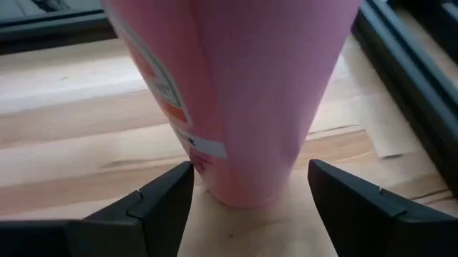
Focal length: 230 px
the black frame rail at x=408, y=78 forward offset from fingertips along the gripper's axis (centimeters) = 4.9
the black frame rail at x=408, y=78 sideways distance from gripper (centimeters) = 9.8 right
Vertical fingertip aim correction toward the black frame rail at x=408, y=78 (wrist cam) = up
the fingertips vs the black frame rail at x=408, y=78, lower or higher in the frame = lower
